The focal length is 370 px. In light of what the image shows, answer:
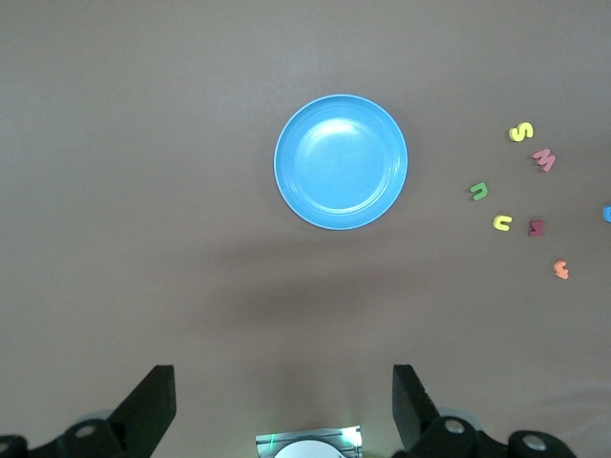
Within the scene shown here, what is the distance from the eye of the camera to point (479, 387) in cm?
66.4

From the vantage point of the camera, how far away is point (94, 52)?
526 millimetres

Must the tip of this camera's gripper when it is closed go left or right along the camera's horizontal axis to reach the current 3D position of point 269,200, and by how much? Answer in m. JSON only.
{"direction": "left", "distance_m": 0.050}

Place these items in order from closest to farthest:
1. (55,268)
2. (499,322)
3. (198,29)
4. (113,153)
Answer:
(198,29) → (113,153) → (55,268) → (499,322)

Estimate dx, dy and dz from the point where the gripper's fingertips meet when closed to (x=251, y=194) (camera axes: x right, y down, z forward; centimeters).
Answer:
(-7.8, -12.3, 41.3)

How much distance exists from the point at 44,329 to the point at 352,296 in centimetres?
52.4

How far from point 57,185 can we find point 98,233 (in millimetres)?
93

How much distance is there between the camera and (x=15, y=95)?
0.54 metres

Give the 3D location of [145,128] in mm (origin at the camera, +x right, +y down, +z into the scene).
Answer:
(-244, -157, 551)

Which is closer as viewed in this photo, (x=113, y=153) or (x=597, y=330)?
(x=113, y=153)

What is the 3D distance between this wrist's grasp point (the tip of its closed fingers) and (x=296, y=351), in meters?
0.50

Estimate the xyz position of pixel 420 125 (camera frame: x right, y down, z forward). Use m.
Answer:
(0.170, -0.164, 0.559)

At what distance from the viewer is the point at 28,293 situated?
605 millimetres

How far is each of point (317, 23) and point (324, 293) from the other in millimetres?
410

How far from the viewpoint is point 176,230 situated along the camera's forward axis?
23.11 inches

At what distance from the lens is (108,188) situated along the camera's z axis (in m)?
0.57

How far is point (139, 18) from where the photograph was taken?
1.698 feet

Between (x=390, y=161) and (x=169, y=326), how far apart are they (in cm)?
45.2

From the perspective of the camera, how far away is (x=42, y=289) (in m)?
0.60

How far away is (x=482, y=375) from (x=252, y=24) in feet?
2.27

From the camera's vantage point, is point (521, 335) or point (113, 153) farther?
point (521, 335)

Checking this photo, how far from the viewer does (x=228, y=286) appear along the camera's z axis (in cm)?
61.0

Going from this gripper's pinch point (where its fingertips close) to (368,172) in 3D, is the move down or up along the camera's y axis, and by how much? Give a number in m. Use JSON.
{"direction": "up", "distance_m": 0.156}

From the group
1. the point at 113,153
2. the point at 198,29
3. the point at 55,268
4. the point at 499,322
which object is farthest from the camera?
the point at 499,322

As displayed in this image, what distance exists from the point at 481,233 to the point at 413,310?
0.554 feet

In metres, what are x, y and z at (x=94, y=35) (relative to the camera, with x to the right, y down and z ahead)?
(-0.304, -0.281, 0.522)
